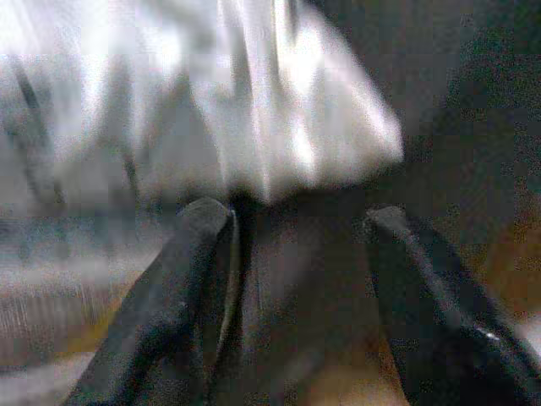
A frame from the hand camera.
Tell me the distance between the camera and the point at (159,271). Give it in cm. 6.7 centimetres.
If I'm looking through this camera, how far away is the point at (363,111) (cm)? 15.5 centimetres.
From this vantage point, how far off is the point at (64,194) (cm)? 16.9 centimetres.
What distance separates the point at (120,204) from the point at (179,249) (cm)? 12.7 centimetres.
What depth would a depth sensor at the camera report for the point at (60,99) (cm)? 13.6 centimetres.
